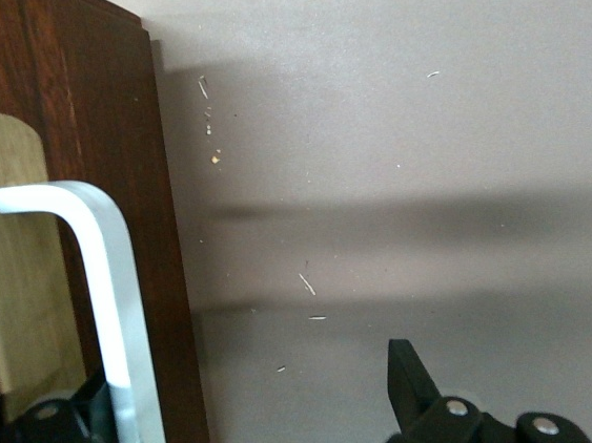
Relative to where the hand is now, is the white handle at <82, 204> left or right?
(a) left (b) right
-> a
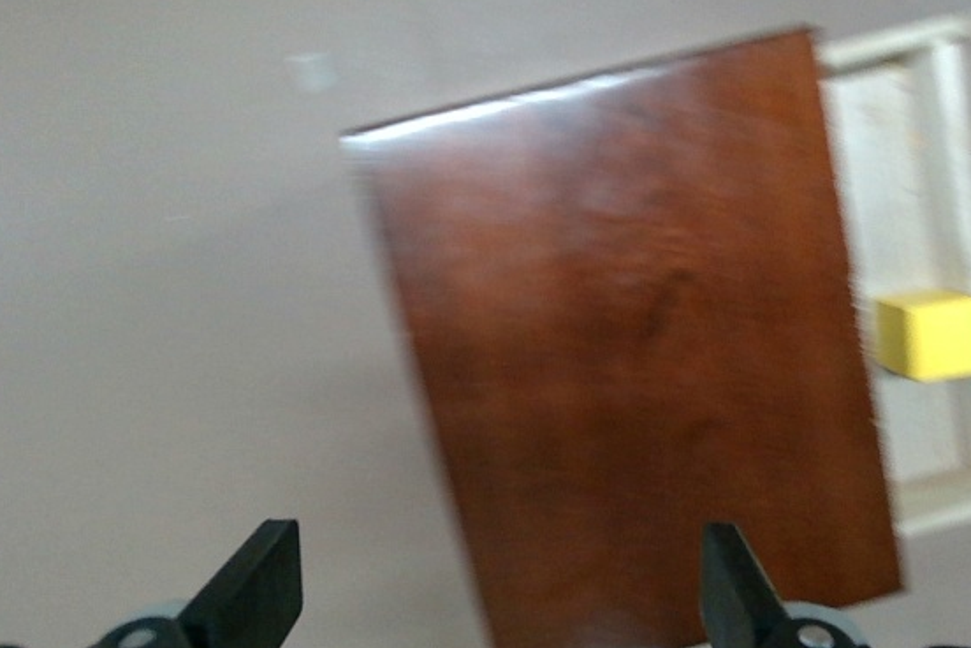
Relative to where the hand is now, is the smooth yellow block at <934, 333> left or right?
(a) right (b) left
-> a
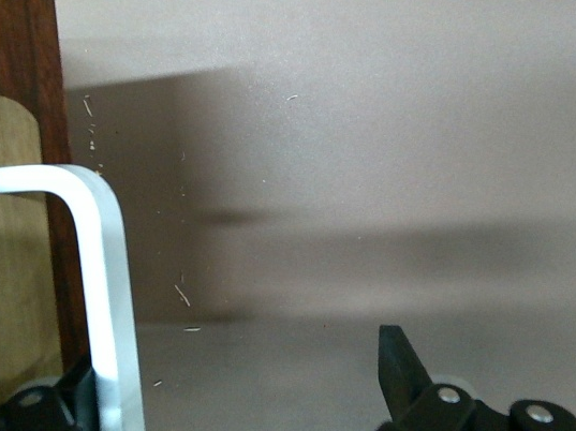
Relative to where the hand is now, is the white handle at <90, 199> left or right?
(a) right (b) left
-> b
